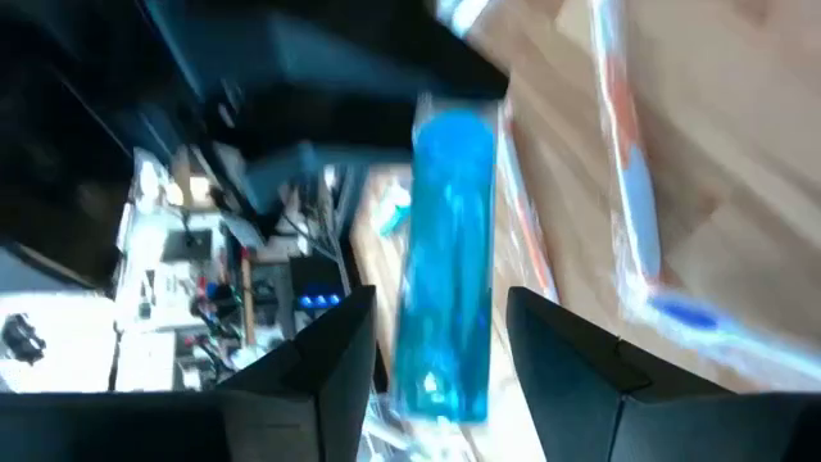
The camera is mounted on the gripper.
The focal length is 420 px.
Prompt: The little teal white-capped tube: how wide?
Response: 19 millimetres

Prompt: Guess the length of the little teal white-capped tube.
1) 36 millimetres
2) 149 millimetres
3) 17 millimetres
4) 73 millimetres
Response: 4

